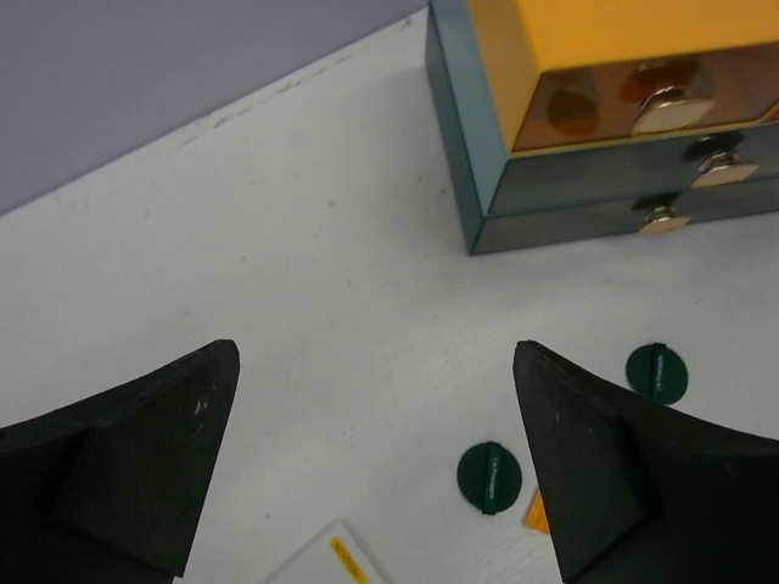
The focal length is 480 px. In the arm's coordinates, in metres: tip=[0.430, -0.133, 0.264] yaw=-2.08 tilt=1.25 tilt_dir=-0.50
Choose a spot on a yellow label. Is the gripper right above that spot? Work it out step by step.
Yellow label: pixel (336, 544)
Where the gripper would land: (389, 431)
Gap right in the picture ≈ -0.040 m
Gap up in the picture ≈ -0.083 m
Picture right, in the arm's axes = (cos(yaw), sin(yaw)) = (cos(-2.08), sin(-2.08)) = (-0.487, -0.873)
Picture up, in the arm's axes = (-sin(yaw), cos(yaw)) = (0.873, -0.487)
Move = gap right * picture right + gap up * picture up = -0.040 * (-0.487, -0.873) + (-0.083) * (0.873, -0.487) = (-0.053, 0.075) m
Goal = tip + move = (0.430, -0.133) + (-0.053, 0.075) = (0.377, -0.058) m
Distance to move = sqrt((-0.053)^2 + 0.075^2) = 0.092 m
Lined up (within 0.02 m)? 0.092 >= 0.02, so no
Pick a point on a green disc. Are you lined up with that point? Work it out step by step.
Green disc: pixel (659, 377)
Where the gripper would land: (389, 431)
Gap right in the picture ≈ 0.226 m
Gap up in the picture ≈ 0.042 m
Picture right, in the arm's axes = (cos(yaw), sin(yaw)) = (cos(-2.08), sin(-2.08)) = (-0.487, -0.873)
Picture up, in the arm's axes = (-sin(yaw), cos(yaw)) = (0.873, -0.487)
Move = gap right * picture right + gap up * picture up = 0.226 * (-0.487, -0.873) + 0.042 * (0.873, -0.487) = (-0.073, -0.218) m
Goal = tip + move = (0.430, -0.133) + (-0.073, -0.218) = (0.357, -0.351) m
Distance to move = sqrt((-0.073)^2 + (-0.218)^2) = 0.230 m
Lined up (within 0.02 m)? 0.230 >= 0.02, so no
